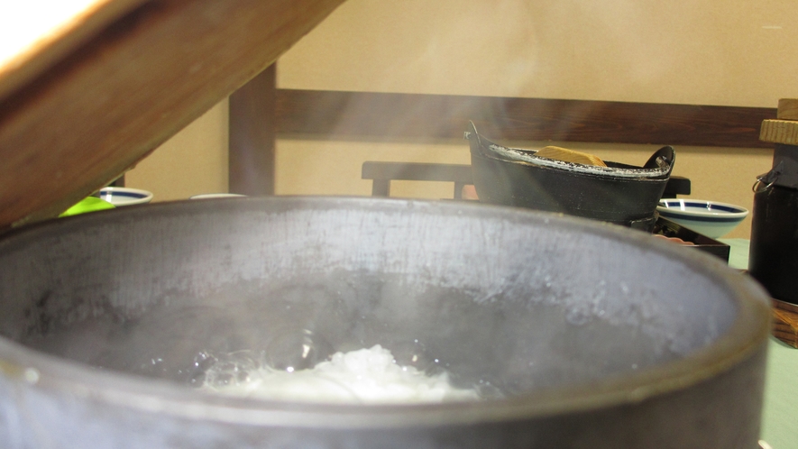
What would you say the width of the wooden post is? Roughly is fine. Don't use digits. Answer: eleven centimetres
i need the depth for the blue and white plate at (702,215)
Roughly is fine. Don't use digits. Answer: one hundred seven centimetres
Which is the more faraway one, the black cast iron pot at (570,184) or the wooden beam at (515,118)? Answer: the wooden beam
